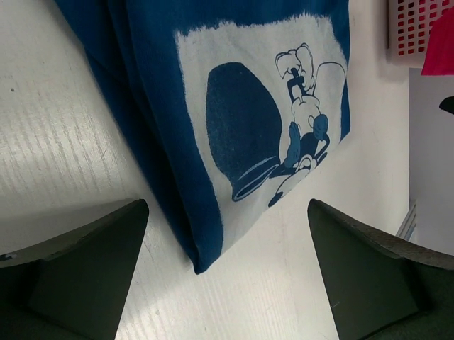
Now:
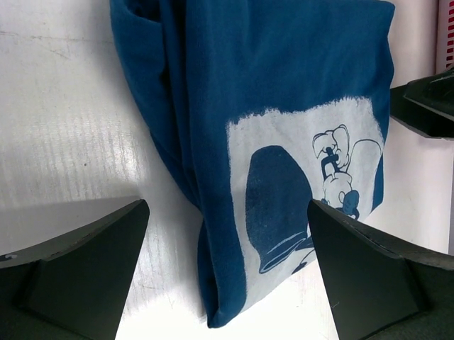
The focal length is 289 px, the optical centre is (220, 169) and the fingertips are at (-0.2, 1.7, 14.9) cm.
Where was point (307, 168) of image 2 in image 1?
[273, 87]
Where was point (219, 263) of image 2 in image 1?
[187, 191]
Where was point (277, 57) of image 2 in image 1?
out of view
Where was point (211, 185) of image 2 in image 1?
[163, 101]
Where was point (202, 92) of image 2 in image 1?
out of view
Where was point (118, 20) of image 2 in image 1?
out of view
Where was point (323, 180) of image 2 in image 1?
[290, 102]
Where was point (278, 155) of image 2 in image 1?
[239, 73]
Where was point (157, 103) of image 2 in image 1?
[89, 9]
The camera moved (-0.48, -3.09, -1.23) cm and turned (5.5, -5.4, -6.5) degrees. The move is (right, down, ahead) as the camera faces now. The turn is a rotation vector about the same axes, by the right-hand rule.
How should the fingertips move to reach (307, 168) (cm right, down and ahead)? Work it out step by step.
Match in image 1: (273, 87)
Lens distortion: small
Corrected for the turn = (273, 87) rotated by (-5.5, 5.4, 6.5) degrees = (308, 123)
Disparity in y = 123 - 168 = -45 px
Pixels from centre = 123 - 169 = -46 px
Depth = (focal length × move down - pixels from centre × move ahead) / disparity = (289 × (-3.09) - (-46) × (-1.23)) / (-45) = (-893.01 - 56.58) / (-45) = -949.59 / (-45) = 21.1 cm
Right of the camera = (x - centre x) × depth / focal length = (307 - 220) × 21.1 / 289 = 6.4 cm
Down from the camera = (y - centre y) × depth / focal length = (168 - 169) × 21.1 / 289 = -0.1 cm
Offset = (right, down, depth) - fingertips = (6.4, -0.1, 21.1) - (-0.2, 1.7, 14.9) = (6.6, -1.8, 6.2) cm
Between the fingers? no
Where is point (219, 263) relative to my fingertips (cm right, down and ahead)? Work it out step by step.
Match in image 1: (187, 191)
Lens distortion: small
Corrected for the turn = (187, 191) rotated by (-5.5, 5.4, 6.5) degrees = (210, 217)
Disparity in y = 217 - 263 = -46 px
Pixels from centre = 217 - 169 = 48 px
Depth = (focal length × move down - pixels from centre × move ahead) / disparity = (289 × (-3.09) - 48 × (-1.23)) / (-46) = (-893.01 - (-59.04)) / (-46) = -833.97 / (-46) = 18.1 cm
Right of the camera = (x - centre x) × depth / focal length = (219 - 220) × 18.1 / 289 = -0.1 cm
Down from the camera = (y - centre y) × depth / focal length = (263 - 169) × 18.1 / 289 = 5.9 cm
Offset = (right, down, depth) - fingertips = (-0.1, 5.9, 18.1) - (-0.2, 1.7, 14.9) = (0.1, 4.2, 3.2) cm
Between the fingers? no
